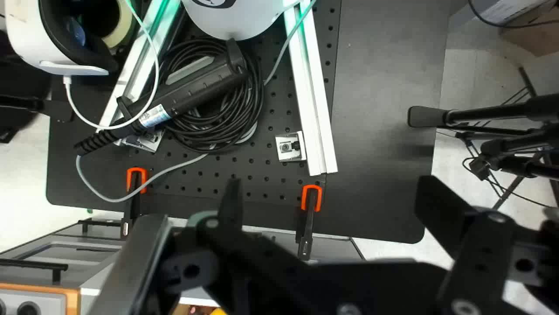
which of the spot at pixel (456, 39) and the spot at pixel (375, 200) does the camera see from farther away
The spot at pixel (456, 39)
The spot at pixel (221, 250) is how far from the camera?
Approximately 99 mm
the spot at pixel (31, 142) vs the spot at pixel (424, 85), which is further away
The spot at pixel (31, 142)
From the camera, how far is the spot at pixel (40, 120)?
Approximately 1281 mm
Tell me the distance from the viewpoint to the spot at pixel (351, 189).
Approximately 626 mm
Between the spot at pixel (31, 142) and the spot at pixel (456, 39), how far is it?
Approximately 1809 mm
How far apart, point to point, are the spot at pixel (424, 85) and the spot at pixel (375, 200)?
Approximately 237 mm
